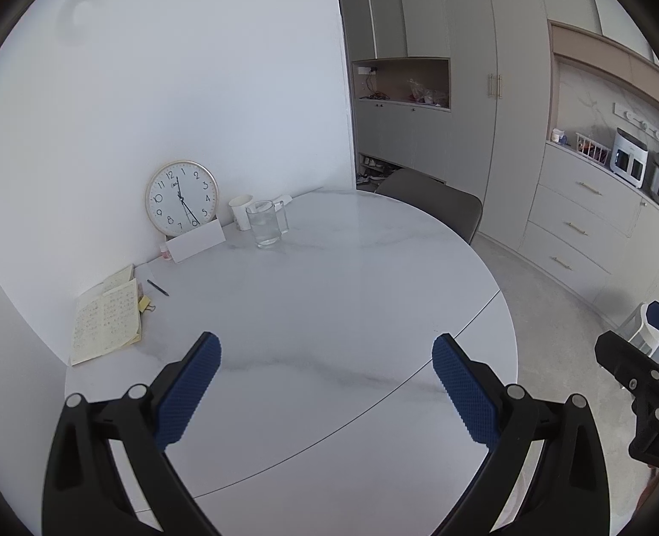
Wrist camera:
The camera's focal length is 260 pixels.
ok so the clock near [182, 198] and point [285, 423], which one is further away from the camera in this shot The clock near [182, 198], I'd say.
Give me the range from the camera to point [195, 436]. Its depth is about 33.3 cm.
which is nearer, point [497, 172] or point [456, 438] Point [456, 438], by the look of it.
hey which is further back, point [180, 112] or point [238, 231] Point [238, 231].
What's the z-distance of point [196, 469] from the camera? 28.7 cm.
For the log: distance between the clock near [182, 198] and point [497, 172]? Somewhere around 187.8 cm.
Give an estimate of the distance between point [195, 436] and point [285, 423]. roughly 16.5 cm
